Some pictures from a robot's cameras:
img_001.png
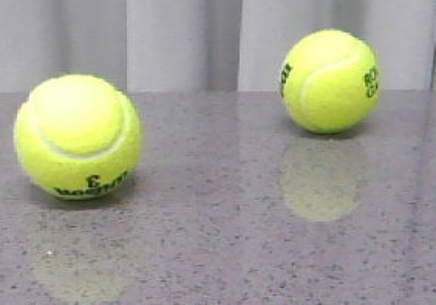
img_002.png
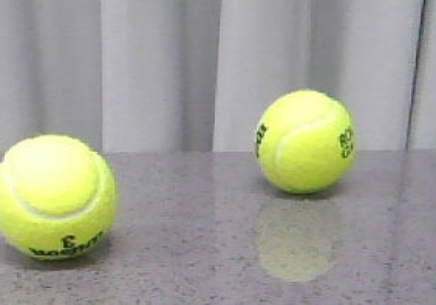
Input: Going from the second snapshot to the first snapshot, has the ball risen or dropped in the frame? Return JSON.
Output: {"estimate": "risen"}
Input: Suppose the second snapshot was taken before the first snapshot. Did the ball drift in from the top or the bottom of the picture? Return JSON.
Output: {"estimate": "the bottom"}
